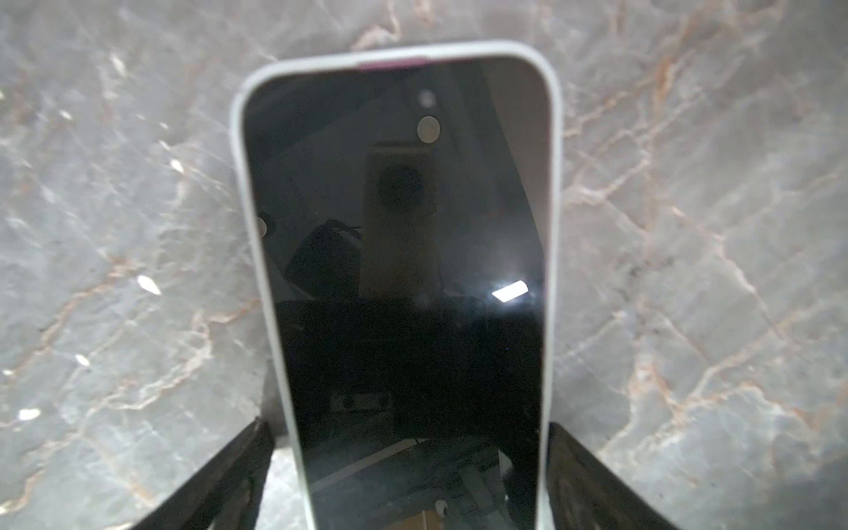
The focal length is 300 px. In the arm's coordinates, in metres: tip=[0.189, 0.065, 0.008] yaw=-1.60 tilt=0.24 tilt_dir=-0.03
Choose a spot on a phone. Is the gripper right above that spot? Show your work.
Phone: at (395, 151)
Where the gripper would land: (402, 434)
Offset right in the picture ≈ -0.001 m
Offset up in the picture ≈ 0.080 m
Picture right, in the arm's axes = (cos(yaw), sin(yaw)) = (cos(-1.60), sin(-1.60)) = (-0.029, -1.000)
Picture up, in the arm's axes = (-sin(yaw), cos(yaw)) = (1.000, -0.029)
Move = offset right × picture right + offset up × picture up = -0.001 × (-0.029, -1.000) + 0.080 × (1.000, -0.029) = (0.080, -0.001) m
Target = tip + move = (0.189, 0.065) + (0.080, -0.001) = (0.269, 0.064) m
Length of the move = √(0.080² + (-0.001)²) = 0.080 m
Lined up (within 0.02 m)? 0.080 ≥ 0.02, so no
